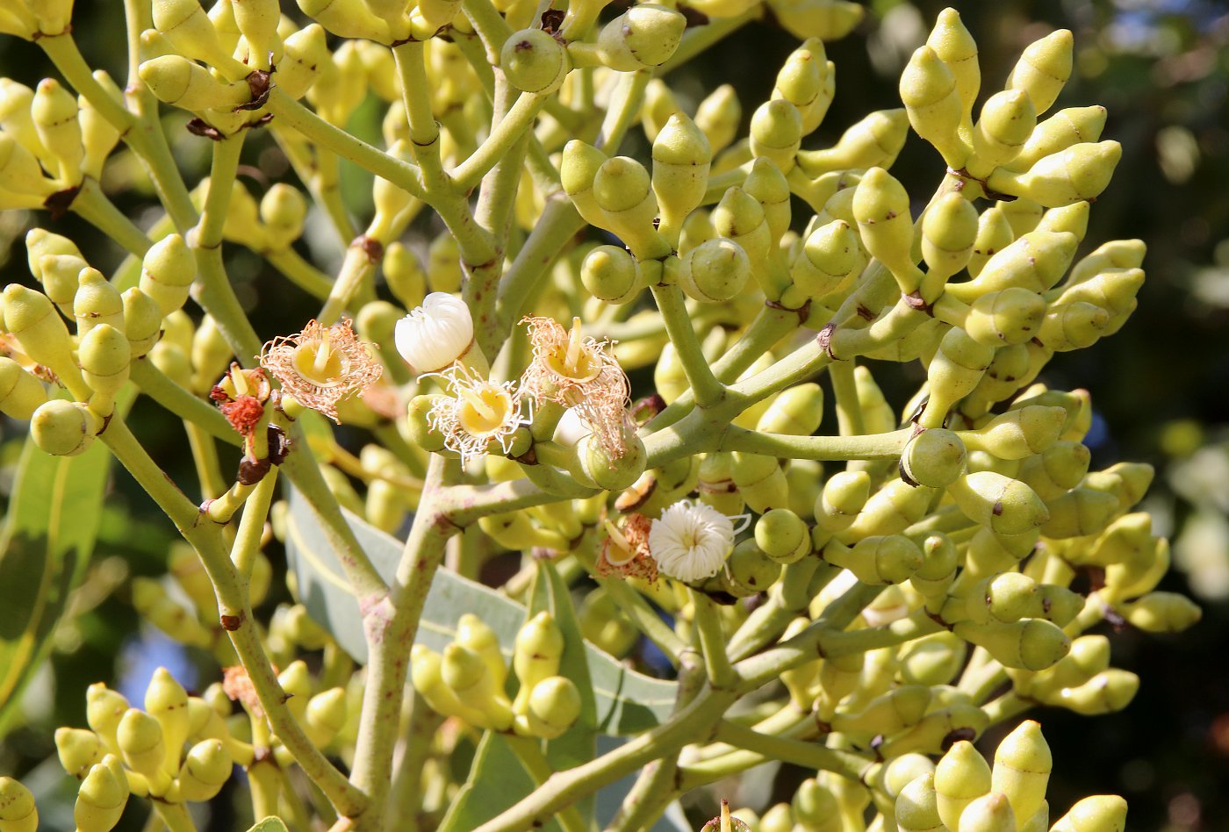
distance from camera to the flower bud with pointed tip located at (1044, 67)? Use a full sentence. The picture puts the flower bud with pointed tip located at (1044, 67) at a depth of 160 millimetres.
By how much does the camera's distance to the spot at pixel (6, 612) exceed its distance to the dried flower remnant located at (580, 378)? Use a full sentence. Behind the dried flower remnant located at (580, 378), at a greater camera distance, sits the spot at pixel (6, 612), by 51 millimetres.
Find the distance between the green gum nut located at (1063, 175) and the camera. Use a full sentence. The picture puts the green gum nut located at (1063, 175) at a depth of 155 millimetres.
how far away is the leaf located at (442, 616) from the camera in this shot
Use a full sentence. From the lens, the leaf located at (442, 616) is about 207 millimetres away.
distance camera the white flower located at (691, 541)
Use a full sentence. From the viewpoint of this photo, the white flower located at (691, 541) is 173 millimetres away.
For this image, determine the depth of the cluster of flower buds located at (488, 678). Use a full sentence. The cluster of flower buds located at (488, 678) has a depth from the camera of 182 millimetres.
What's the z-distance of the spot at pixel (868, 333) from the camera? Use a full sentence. Along the camera's viewing axis, the spot at pixel (868, 333) is 159 millimetres out.
